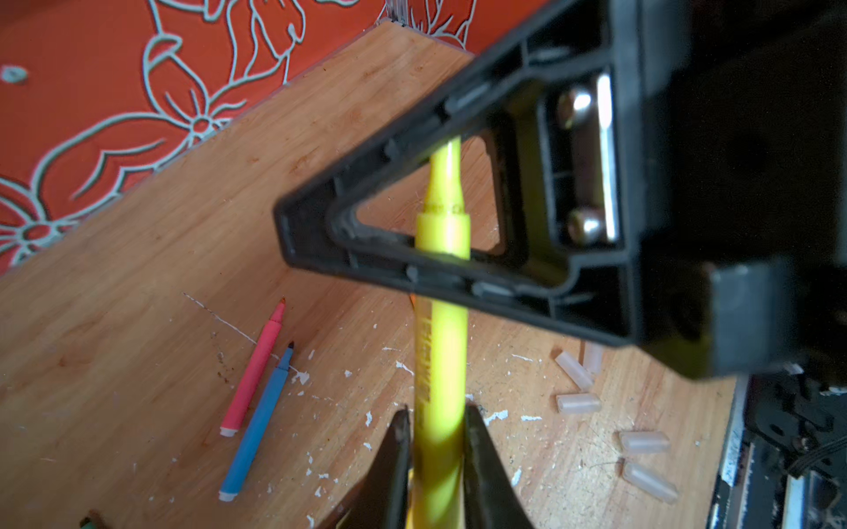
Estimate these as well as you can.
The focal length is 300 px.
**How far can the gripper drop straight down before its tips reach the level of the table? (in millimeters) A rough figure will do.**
approximately 205mm

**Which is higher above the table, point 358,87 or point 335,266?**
point 335,266

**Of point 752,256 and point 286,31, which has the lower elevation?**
point 286,31

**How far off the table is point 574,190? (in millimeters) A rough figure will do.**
approximately 263mm

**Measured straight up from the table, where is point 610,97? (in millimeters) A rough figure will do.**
approximately 278mm

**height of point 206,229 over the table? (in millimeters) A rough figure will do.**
approximately 0mm

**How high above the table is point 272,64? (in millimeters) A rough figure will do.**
approximately 19mm

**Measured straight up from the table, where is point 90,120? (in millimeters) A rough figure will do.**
approximately 68mm

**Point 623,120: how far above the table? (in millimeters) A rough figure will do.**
approximately 277mm

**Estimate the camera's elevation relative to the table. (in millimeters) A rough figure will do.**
approximately 312mm

